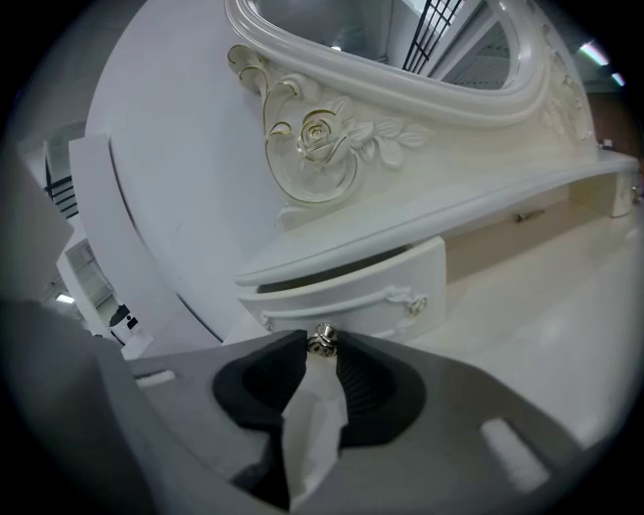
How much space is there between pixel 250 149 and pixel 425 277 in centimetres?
31.2

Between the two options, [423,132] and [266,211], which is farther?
[266,211]

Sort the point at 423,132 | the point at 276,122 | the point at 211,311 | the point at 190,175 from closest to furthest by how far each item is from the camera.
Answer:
1. the point at 423,132
2. the point at 276,122
3. the point at 190,175
4. the point at 211,311

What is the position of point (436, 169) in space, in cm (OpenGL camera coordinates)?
(14.1, 10.9, -14.7)

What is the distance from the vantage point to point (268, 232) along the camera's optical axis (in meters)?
0.30

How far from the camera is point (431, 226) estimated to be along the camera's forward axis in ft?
0.23

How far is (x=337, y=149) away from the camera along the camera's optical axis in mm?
151

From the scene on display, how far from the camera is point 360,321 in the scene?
0.10 metres

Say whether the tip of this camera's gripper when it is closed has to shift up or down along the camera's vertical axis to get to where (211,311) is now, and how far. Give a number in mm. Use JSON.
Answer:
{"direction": "down", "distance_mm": 187}

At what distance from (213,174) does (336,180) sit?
0.27 metres

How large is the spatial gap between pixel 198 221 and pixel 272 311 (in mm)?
377

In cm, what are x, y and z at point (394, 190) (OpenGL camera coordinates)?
(9.3, 8.6, -17.5)

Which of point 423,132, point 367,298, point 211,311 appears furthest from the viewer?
point 211,311

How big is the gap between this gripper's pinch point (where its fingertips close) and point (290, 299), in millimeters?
28

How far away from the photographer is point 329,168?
17.9cm

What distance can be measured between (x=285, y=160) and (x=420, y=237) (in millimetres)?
200

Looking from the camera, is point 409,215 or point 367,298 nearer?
point 409,215

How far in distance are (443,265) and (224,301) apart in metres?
0.61

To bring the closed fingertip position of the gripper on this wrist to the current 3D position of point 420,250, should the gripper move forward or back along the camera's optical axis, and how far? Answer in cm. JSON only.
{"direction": "back", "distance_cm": 2.0}

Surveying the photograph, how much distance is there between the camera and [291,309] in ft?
0.37

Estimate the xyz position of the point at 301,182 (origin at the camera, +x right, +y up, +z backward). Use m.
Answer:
(-0.030, 0.106, -0.200)

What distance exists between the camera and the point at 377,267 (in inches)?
3.73

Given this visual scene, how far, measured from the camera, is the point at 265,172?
23.6 centimetres

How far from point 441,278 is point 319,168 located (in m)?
0.18

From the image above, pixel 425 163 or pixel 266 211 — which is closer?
pixel 425 163

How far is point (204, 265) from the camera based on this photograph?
0.41m

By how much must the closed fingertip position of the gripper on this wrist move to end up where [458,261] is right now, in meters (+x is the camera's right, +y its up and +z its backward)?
(0.162, 0.049, -0.033)
